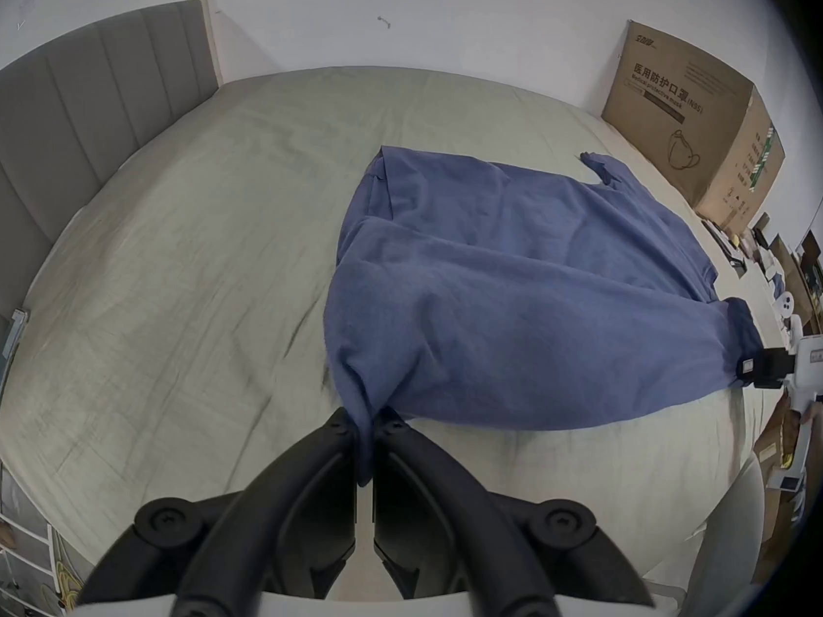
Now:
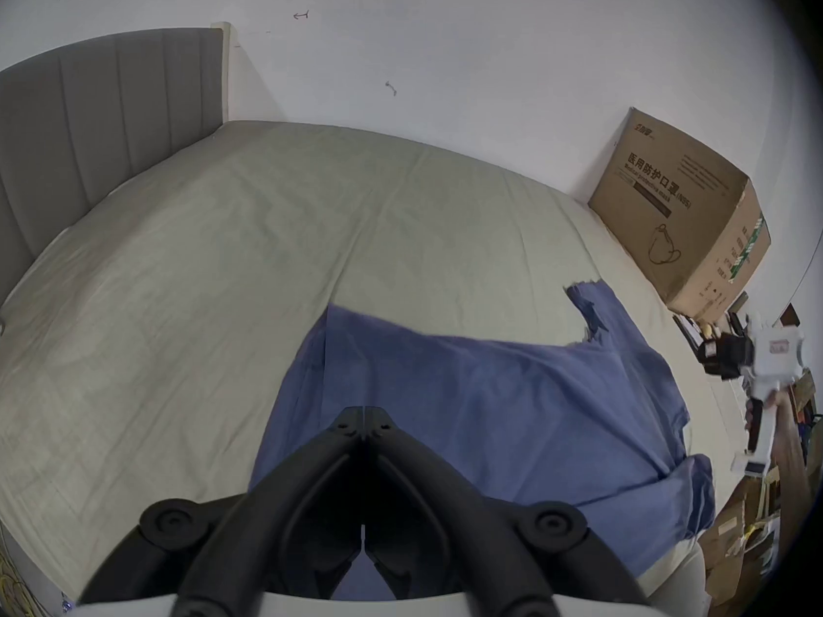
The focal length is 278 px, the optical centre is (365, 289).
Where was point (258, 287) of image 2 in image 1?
[296, 194]
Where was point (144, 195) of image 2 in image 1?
[157, 156]
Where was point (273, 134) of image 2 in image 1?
[274, 83]
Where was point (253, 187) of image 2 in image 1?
[267, 122]
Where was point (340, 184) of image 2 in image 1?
[355, 106]
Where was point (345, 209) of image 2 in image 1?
[366, 124]
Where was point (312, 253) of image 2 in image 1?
[344, 160]
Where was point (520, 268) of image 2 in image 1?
[550, 162]
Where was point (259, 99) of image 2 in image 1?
[251, 57]
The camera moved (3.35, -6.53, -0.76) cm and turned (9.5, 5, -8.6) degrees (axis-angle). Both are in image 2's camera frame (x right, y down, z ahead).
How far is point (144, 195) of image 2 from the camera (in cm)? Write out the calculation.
Match in image 1: (157, 156)
Lens distortion: too large to triangulate
Depth ~ 41.1 cm
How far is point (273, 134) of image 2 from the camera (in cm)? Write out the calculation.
Match in image 1: (274, 83)
Lens distortion: too large to triangulate
Depth ~ 71.8 cm
